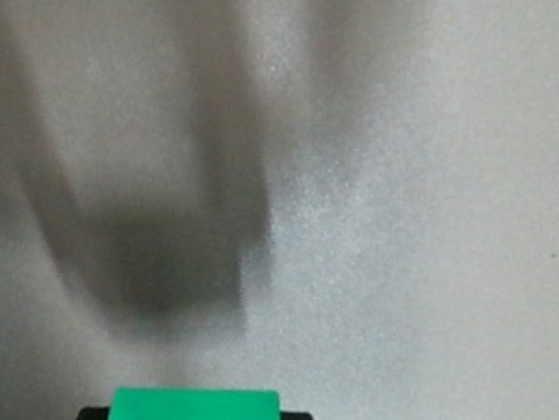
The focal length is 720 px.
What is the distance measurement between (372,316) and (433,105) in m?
0.06

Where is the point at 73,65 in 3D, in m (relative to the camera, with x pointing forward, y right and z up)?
(0.152, -0.044, 0.031)

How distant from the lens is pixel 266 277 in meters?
0.19

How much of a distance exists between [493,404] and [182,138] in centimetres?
12.5

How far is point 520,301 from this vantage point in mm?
196

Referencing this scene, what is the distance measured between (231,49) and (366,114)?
34mm

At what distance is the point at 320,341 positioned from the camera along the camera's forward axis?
0.654ft

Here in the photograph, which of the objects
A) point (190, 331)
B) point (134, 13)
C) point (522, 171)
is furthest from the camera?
point (190, 331)

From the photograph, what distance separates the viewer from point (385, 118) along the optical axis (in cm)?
16.4

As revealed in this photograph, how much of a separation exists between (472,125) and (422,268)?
4.1 centimetres

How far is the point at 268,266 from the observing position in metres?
0.18

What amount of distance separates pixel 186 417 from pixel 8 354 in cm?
7.7

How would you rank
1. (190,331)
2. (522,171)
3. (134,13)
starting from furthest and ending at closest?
(190,331), (522,171), (134,13)

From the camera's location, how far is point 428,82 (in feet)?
0.52

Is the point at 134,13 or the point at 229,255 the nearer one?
the point at 134,13

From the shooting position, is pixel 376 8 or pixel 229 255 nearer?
pixel 376 8

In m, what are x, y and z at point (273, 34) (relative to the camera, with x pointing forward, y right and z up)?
(0.152, -0.001, 0.037)

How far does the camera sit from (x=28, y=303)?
187mm

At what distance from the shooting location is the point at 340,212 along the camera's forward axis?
17.7 centimetres

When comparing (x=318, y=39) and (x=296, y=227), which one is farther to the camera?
(x=296, y=227)

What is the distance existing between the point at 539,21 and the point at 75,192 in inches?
4.34

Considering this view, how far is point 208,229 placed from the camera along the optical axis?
177 mm

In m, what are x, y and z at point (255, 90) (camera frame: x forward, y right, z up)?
(0.158, -0.005, 0.026)
